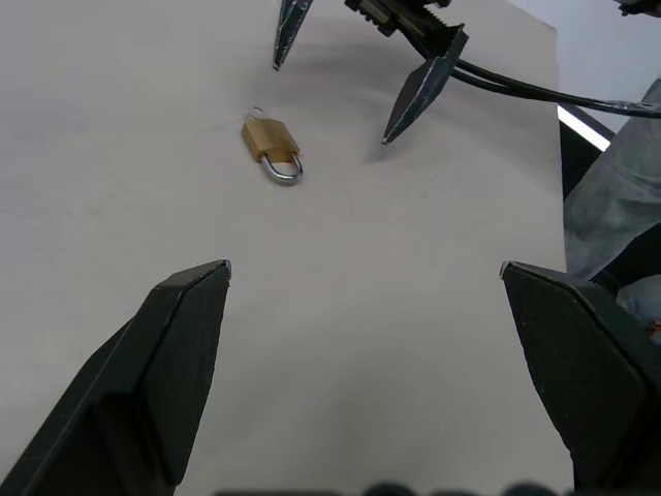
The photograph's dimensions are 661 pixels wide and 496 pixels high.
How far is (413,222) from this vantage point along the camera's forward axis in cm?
21.4

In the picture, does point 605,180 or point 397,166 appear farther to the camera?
point 605,180

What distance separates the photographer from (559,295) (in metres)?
0.08

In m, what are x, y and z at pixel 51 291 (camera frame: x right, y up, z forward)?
(-0.091, -0.014, 0.132)

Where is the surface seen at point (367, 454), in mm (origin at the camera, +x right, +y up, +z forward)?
(11, -62, 124)

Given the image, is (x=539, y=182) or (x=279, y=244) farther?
(x=539, y=182)

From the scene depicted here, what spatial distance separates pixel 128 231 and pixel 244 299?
0.171 ft

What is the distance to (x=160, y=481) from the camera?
68 millimetres

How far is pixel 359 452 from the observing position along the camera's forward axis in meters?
0.12

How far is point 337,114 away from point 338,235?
0.10 m

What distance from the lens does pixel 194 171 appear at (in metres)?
0.18

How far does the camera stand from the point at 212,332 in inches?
3.54

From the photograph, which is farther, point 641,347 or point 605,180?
point 605,180

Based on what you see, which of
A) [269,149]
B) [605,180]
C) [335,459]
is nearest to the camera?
[335,459]

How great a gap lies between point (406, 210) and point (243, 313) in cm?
11.2

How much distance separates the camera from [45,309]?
0.421 feet

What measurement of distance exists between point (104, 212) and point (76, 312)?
0.143 ft

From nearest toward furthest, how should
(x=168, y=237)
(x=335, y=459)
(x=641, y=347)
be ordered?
(x=641, y=347)
(x=335, y=459)
(x=168, y=237)

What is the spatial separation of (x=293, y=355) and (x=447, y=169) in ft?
0.56

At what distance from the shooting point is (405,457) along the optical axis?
12.8cm

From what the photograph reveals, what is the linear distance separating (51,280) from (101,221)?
1.14 inches

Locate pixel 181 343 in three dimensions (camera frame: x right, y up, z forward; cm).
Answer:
(-2.6, -1.6, 7.1)

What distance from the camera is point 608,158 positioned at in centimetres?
77.6
